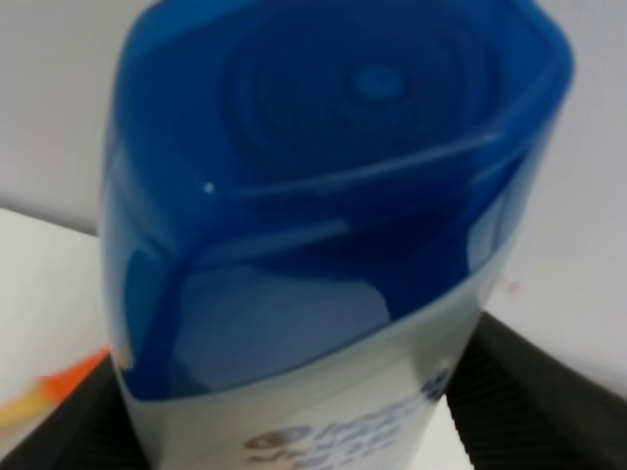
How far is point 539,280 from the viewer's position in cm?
31.6

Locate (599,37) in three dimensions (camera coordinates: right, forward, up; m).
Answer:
(0.108, 0.222, 0.075)

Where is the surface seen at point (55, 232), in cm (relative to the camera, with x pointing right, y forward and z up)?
(-16.6, 38.7, 0.4)

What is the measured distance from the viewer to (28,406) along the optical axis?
307mm

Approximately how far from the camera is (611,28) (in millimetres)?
218

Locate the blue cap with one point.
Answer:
[333,176]

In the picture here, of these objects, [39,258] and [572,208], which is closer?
[572,208]

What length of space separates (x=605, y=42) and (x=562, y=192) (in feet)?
0.243

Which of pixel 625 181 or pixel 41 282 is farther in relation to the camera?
pixel 41 282

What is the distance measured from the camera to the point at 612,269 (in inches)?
11.34

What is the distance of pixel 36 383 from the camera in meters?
0.316

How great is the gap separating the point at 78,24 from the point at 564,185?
24.0cm

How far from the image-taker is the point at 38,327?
1.117ft

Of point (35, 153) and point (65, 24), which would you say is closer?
point (65, 24)

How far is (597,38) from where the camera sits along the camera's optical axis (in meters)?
0.223

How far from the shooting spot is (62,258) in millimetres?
374

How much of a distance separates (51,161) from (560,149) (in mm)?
302
